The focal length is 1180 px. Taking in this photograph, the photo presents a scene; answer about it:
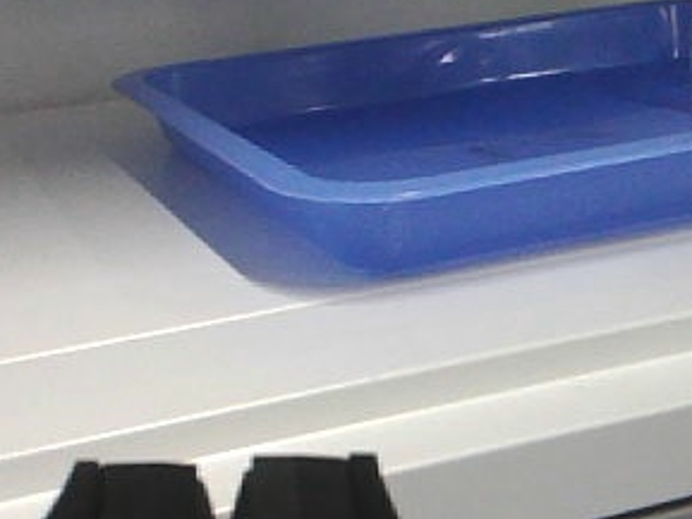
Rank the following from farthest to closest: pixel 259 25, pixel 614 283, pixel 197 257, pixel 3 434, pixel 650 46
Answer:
pixel 259 25, pixel 650 46, pixel 197 257, pixel 614 283, pixel 3 434

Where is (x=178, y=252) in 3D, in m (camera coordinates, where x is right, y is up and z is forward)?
(-0.054, 0.002, 0.379)

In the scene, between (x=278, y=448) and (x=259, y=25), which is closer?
(x=278, y=448)

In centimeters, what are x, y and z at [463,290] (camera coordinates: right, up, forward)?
(3.2, -0.9, 33.3)

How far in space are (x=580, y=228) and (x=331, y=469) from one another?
261 mm

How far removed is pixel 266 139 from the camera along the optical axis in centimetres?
51.4

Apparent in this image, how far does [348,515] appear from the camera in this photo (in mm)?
102

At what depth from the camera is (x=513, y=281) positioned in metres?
0.340

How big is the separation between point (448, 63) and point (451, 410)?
0.337 meters

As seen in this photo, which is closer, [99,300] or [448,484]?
[448,484]

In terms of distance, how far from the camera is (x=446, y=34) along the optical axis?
0.593m

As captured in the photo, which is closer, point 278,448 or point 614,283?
point 278,448

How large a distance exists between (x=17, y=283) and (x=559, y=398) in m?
0.170

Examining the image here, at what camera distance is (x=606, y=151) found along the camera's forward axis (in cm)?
34.8

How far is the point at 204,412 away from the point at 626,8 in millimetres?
438

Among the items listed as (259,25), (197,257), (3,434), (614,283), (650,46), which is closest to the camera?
(3,434)

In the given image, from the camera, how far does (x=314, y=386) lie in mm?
276

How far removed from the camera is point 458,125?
52.0 cm

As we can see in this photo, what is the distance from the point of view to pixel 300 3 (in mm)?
681

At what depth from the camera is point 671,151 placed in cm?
34.9

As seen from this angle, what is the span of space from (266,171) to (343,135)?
170 mm

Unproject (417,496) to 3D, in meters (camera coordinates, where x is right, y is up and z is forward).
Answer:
(0.015, -0.051, 0.257)

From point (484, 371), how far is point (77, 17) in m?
0.422
